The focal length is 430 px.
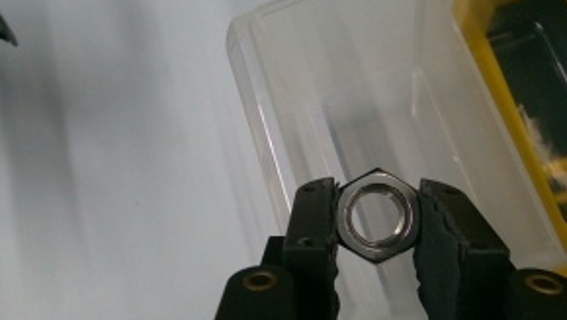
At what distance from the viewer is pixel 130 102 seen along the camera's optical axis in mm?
283

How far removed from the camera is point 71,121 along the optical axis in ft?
0.947

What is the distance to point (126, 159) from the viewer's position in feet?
0.892

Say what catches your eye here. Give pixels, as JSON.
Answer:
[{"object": "silver hexagonal metal nut", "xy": [376, 213]}, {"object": "clear bin", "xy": [390, 102]}]

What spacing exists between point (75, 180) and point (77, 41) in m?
0.098

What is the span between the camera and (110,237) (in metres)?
0.259

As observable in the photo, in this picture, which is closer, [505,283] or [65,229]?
[505,283]

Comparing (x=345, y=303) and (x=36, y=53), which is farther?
(x=36, y=53)

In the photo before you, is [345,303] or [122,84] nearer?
[345,303]

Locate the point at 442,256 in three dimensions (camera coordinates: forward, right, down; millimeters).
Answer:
(79, 31, 19)

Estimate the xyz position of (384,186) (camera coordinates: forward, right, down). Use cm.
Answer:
(10.0, 2.4, 0.6)

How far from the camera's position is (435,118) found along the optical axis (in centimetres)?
23.5

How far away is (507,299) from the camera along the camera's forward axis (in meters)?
0.065

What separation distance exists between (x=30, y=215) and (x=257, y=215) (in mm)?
142

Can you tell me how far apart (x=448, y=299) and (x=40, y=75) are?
0.310 m

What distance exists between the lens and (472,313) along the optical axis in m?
0.070

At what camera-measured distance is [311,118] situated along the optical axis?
0.827ft

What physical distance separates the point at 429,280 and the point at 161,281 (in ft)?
0.626
